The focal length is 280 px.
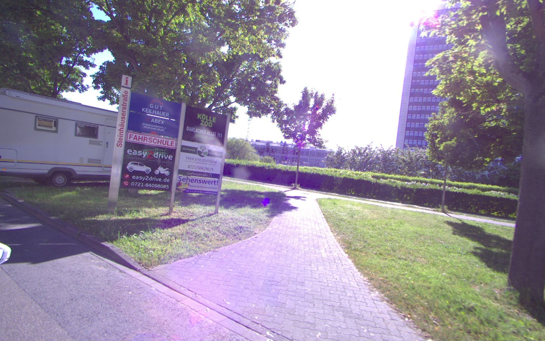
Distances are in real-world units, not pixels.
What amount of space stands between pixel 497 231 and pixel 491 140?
5.72 metres

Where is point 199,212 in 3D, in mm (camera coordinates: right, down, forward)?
(-2158, 959, 8128)

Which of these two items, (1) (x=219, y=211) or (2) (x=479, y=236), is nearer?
(1) (x=219, y=211)

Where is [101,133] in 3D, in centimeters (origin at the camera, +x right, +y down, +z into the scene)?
(-649, -163, 1056)

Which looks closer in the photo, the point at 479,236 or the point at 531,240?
the point at 531,240

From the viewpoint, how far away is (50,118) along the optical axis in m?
9.21

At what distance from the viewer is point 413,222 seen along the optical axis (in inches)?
475

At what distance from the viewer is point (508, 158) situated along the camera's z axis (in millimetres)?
8463

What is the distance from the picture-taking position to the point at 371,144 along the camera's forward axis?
41.1 m

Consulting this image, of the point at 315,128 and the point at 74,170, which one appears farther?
the point at 315,128

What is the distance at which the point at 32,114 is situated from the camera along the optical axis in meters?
8.86

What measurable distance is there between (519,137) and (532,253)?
596cm

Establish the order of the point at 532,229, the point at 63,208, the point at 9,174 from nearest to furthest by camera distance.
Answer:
1. the point at 532,229
2. the point at 63,208
3. the point at 9,174

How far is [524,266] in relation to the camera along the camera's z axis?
3945mm

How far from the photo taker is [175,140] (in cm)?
726

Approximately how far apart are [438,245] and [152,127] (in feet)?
26.7

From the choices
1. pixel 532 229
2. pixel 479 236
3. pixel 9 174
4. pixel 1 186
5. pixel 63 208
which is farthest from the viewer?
pixel 479 236

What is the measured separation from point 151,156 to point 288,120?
16502 millimetres

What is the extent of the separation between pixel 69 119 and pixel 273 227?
806 centimetres

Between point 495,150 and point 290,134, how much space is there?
13182mm

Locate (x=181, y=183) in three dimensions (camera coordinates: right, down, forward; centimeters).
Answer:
(-246, 15, 751)

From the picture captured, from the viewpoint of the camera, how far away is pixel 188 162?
7.61m

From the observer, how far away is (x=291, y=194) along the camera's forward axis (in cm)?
1800
